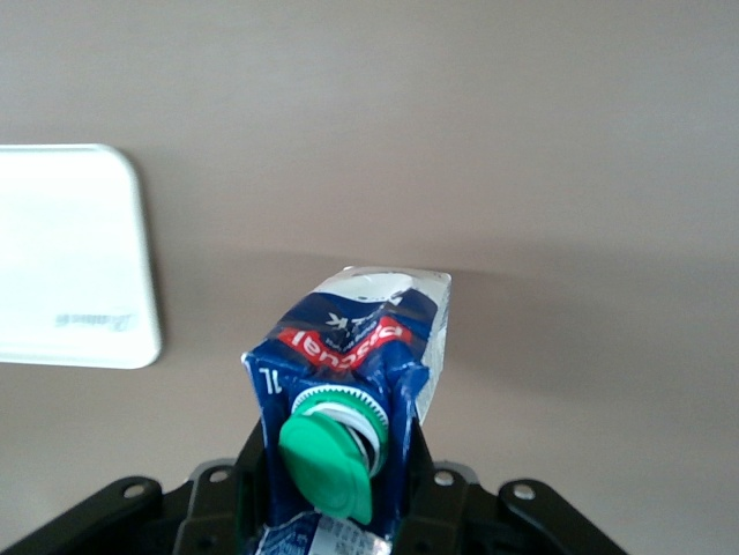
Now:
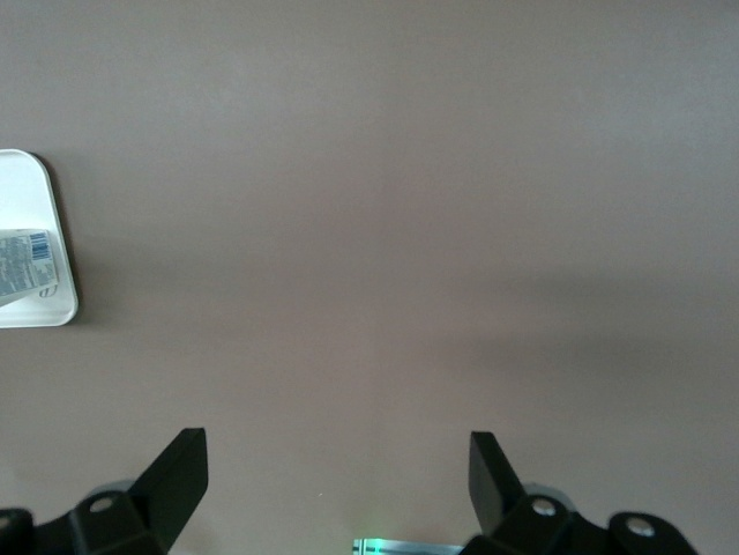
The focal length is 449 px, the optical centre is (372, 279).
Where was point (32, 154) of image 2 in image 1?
[119, 150]
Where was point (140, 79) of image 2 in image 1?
[267, 55]
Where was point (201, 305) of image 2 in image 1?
hidden
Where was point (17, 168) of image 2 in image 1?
[93, 166]
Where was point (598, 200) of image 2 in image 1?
out of view
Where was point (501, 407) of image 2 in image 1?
[701, 522]
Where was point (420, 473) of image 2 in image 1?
out of view
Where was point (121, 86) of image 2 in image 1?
[241, 63]
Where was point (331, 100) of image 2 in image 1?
[539, 101]
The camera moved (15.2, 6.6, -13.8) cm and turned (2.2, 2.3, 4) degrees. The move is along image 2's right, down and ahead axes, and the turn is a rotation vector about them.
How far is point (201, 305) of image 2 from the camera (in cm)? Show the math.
Same point in image 1: hidden, so can't triangulate
Depth: about 56.6 cm
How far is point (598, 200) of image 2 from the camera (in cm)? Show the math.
Same point in image 1: out of view, so can't triangulate
Depth: about 50.2 cm
